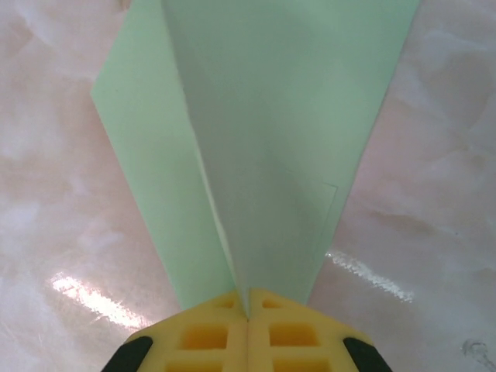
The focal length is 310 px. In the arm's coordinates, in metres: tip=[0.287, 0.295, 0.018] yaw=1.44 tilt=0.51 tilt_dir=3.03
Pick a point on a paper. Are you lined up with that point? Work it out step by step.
Paper: pixel (283, 79)
Going straight down, the gripper lands at: (250, 293)
Offset right in the picture ≈ 0.011 m
Offset up in the picture ≈ 0.074 m
Picture right, in the arm's axes = (cos(yaw), sin(yaw)) = (cos(1.44), sin(1.44)) = (0.130, 0.991)
Picture up, in the arm's axes = (-sin(yaw), cos(yaw)) = (-0.991, 0.130)
Move = offset right × picture right + offset up × picture up = 0.011 × (0.130, 0.991) + 0.074 × (-0.991, 0.130) = (-0.072, 0.021) m
New position = tip + move = (0.287, 0.295) + (-0.072, 0.021) = (0.215, 0.316) m
Length of the move = √((-0.072)² + 0.021²) = 0.075 m
Lined up (within 0.02 m)? 0.075 ≥ 0.02, so no
